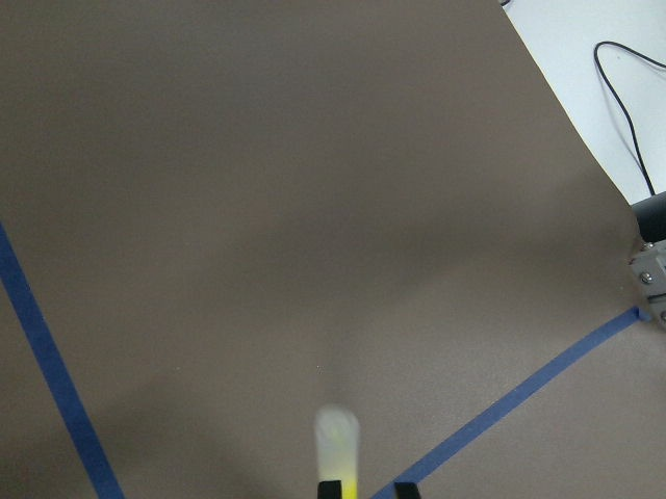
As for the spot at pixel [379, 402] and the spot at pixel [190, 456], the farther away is the spot at pixel [379, 402].
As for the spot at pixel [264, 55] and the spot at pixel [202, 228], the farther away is the spot at pixel [264, 55].
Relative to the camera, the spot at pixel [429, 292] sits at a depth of thirty-one centimetres.
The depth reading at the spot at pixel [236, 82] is thirty-one centimetres.
